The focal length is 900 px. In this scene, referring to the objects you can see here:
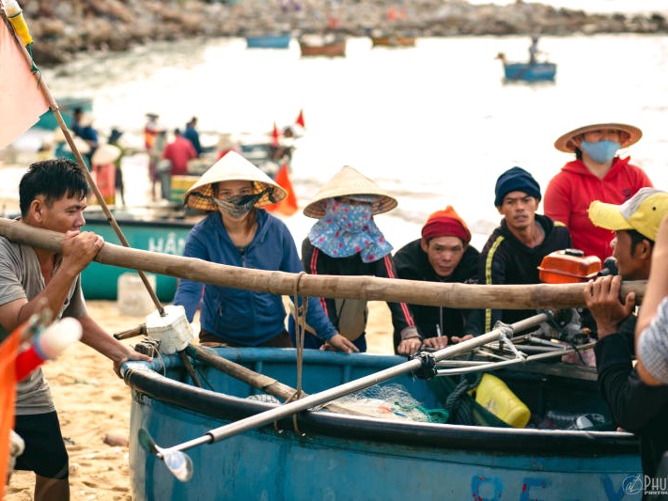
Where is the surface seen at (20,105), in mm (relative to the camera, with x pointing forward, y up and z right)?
(4063, 659, -1430)

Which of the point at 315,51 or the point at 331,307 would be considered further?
the point at 315,51

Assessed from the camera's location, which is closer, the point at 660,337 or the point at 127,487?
the point at 660,337

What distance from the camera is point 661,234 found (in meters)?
2.69

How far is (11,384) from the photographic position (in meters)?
2.50

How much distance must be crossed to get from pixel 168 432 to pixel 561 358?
207 centimetres

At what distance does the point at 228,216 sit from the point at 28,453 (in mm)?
1774

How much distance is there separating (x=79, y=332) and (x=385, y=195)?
11.1 feet

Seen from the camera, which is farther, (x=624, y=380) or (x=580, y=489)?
(x=580, y=489)

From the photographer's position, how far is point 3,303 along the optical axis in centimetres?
349

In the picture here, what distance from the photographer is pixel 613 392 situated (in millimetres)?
2986

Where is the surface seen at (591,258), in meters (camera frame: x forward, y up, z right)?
(3.96, -0.03, 1.13)

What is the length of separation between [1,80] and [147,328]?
4.56 ft

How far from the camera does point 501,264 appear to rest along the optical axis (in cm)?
500

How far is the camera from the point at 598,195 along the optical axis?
231 inches

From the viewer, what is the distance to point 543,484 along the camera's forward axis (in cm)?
363

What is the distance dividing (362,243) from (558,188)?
1.51m

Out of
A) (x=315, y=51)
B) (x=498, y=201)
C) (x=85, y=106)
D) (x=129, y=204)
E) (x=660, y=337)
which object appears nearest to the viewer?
(x=660, y=337)

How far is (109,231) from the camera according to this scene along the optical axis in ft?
32.8

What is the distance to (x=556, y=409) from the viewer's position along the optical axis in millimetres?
4817

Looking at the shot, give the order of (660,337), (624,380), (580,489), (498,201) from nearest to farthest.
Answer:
(660,337), (624,380), (580,489), (498,201)

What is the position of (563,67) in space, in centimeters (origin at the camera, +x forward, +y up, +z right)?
(6534, 1330, 1663)

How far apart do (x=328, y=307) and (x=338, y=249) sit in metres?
0.41
